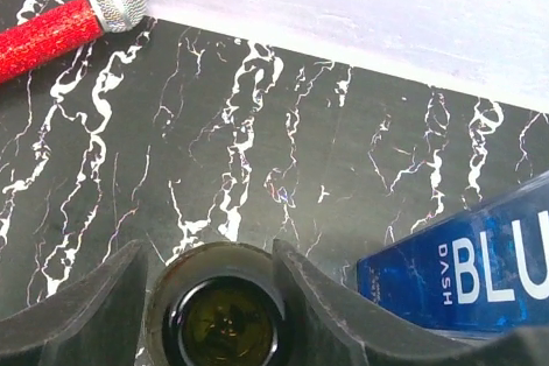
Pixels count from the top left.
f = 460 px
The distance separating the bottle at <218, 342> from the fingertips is 35 mm.
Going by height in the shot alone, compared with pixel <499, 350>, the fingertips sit higher.
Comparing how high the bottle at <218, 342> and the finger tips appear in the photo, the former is lower.
